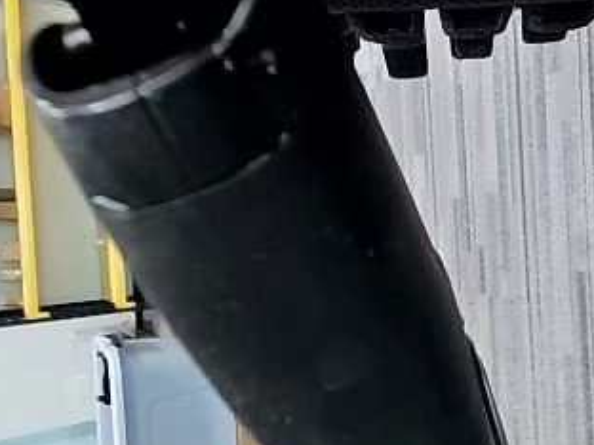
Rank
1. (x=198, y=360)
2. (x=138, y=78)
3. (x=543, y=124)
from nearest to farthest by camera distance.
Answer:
(x=138, y=78) → (x=198, y=360) → (x=543, y=124)

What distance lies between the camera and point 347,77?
68mm

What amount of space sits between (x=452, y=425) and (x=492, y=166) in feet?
3.16

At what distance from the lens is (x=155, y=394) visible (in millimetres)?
1607

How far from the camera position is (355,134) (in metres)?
0.07

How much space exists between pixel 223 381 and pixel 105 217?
0.03 m

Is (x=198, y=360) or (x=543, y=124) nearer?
(x=198, y=360)

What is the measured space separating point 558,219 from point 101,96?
2.872 feet

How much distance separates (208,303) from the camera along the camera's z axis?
0.237 ft

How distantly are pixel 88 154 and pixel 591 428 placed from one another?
0.90 meters

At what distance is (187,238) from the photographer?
6.7cm

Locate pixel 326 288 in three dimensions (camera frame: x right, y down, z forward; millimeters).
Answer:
(4, 8, 70)

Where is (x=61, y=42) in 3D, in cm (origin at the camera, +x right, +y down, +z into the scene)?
(-2.5, -2.0, 6.9)

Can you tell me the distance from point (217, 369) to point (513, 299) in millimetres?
935

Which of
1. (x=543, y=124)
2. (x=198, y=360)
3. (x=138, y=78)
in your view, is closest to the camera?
(x=138, y=78)

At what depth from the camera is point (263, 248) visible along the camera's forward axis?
0.07 metres

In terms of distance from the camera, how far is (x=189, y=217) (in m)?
0.07

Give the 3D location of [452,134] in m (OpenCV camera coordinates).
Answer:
(0.304, -0.178, 1.100)

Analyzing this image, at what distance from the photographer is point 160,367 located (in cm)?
162.3

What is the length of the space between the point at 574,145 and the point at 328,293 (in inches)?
33.19

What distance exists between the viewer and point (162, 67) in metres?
0.06

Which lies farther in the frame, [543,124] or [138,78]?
[543,124]
